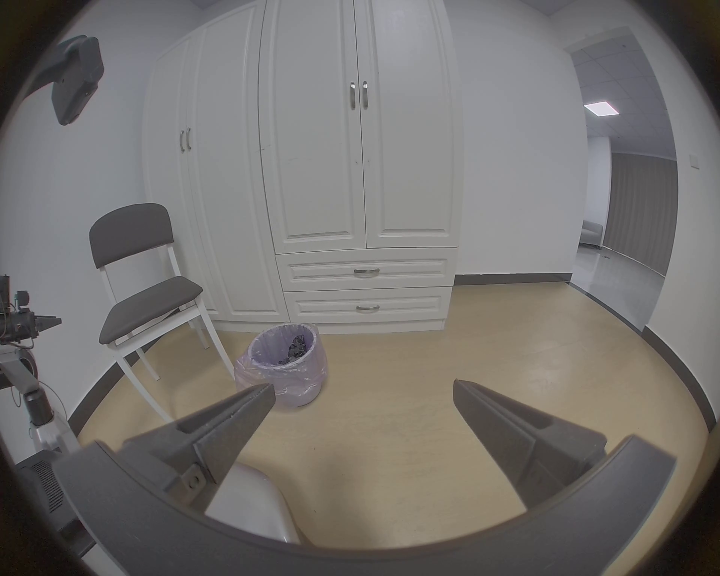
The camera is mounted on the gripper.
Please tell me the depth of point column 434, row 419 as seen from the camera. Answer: Approximately 0.551 metres.
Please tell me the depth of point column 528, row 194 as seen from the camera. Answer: Approximately 1.109 metres.
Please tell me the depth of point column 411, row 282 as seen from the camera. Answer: Approximately 0.850 metres.
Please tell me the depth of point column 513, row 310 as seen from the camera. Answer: Approximately 1.080 metres.
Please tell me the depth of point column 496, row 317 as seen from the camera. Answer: Approximately 1.031 metres.
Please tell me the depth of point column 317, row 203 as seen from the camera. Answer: Approximately 0.717 metres.
